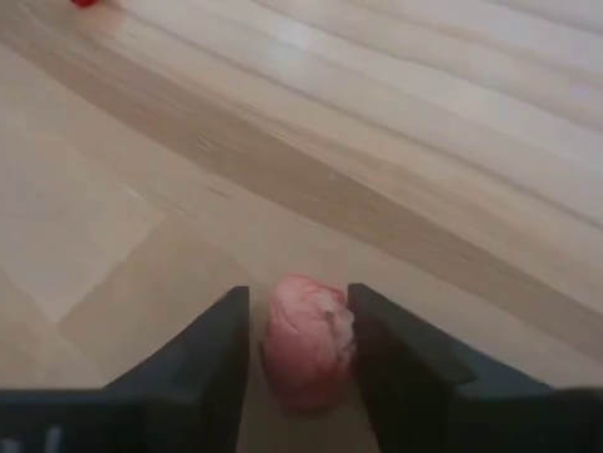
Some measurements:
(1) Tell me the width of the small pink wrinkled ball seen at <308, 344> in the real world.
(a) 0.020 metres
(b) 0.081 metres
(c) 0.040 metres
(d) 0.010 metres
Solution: (a) 0.020 metres
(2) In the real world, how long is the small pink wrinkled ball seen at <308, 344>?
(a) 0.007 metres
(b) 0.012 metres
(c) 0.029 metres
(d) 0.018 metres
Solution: (c) 0.029 metres
